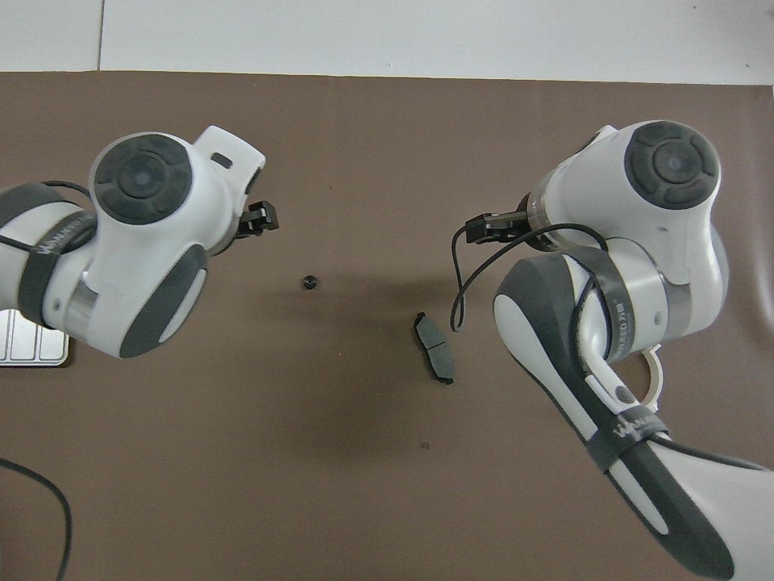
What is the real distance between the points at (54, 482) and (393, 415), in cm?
52.3
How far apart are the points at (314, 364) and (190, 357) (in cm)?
19.2
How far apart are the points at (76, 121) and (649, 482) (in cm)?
93.7
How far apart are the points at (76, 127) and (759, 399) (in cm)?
117.6
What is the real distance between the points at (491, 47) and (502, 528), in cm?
78.4
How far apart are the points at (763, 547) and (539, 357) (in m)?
0.176
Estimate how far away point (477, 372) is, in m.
0.861
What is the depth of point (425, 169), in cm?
90.7
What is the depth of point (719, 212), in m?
0.896
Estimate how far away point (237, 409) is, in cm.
85.3
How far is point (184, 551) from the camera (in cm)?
82.2
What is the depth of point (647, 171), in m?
0.404
